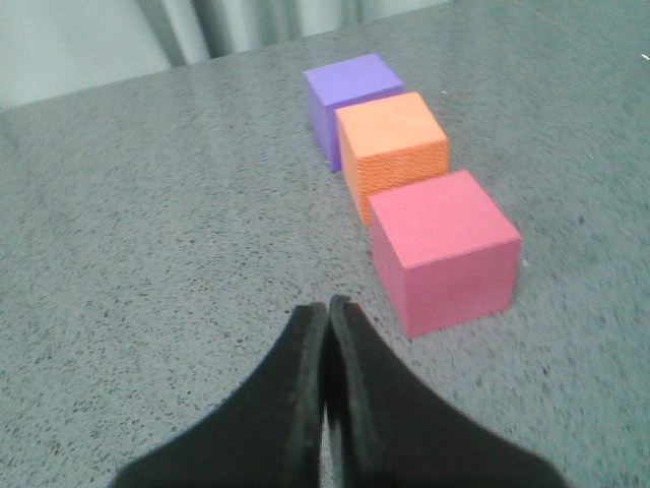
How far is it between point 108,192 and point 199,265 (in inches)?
5.35

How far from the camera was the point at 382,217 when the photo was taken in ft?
0.863

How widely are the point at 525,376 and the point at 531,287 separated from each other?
0.193ft

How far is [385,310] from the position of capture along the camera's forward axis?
29.0cm

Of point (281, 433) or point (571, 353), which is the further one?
point (571, 353)

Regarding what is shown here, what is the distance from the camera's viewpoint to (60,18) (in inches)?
20.73

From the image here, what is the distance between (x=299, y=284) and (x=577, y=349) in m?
0.159

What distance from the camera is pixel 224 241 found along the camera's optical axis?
35.4 cm

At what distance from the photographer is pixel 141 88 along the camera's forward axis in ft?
1.839

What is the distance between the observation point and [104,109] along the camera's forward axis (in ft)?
1.755

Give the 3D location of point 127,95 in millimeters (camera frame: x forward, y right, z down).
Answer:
(552, -218, -139)

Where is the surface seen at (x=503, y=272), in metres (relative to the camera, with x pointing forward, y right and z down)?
(0.255, 0.090, 0.026)

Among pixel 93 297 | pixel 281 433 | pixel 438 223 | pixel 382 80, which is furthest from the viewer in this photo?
pixel 382 80

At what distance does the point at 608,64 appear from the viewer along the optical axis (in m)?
0.457

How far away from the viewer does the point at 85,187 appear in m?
0.431

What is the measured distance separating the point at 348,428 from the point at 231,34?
599 millimetres

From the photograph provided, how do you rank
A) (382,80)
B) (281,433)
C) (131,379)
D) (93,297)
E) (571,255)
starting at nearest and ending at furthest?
(281,433), (131,379), (571,255), (93,297), (382,80)

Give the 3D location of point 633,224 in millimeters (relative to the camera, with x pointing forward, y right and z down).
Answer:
(312, 191, 2)

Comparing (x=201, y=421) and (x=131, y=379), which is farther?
(x=131, y=379)

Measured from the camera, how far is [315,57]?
560 millimetres

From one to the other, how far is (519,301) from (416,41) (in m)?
0.366

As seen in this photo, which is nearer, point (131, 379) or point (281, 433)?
point (281, 433)

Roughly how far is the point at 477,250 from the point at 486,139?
0.616 ft
